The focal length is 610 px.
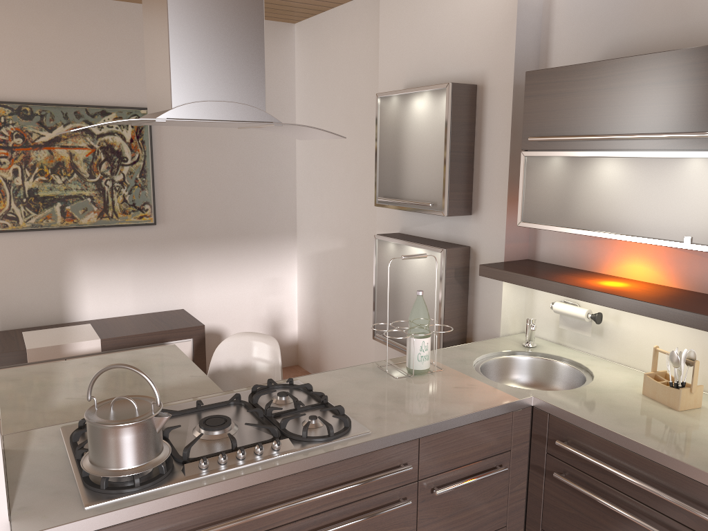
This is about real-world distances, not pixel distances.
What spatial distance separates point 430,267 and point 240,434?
1.45 meters

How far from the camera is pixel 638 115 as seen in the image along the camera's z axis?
197 cm

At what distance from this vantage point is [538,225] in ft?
7.75

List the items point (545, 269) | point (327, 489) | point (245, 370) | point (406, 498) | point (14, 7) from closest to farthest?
point (327, 489)
point (406, 498)
point (545, 269)
point (245, 370)
point (14, 7)

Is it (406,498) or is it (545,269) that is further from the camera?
(545,269)

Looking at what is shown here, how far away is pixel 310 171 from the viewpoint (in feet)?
15.2

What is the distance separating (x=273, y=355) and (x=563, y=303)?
1.35 m

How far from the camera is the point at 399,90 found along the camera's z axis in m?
3.05

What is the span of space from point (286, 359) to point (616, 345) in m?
3.08

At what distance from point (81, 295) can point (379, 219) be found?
6.97 ft

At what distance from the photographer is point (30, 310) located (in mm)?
4003

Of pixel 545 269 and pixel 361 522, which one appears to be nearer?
pixel 361 522

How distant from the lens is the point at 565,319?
8.61ft

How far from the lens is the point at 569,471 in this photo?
2020 mm

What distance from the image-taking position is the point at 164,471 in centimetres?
156

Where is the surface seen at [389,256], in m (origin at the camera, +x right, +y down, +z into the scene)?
(0.19, -0.05, 3.26)

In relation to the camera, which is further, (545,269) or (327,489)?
(545,269)

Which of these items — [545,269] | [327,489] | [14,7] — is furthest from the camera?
[14,7]

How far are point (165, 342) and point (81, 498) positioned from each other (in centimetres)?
257

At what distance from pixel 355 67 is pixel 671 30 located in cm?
217

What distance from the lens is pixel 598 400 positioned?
2098 millimetres

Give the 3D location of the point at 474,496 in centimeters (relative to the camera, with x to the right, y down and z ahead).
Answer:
(40, 77, 205)

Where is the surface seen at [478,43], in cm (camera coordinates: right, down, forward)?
(56, -101, 279)
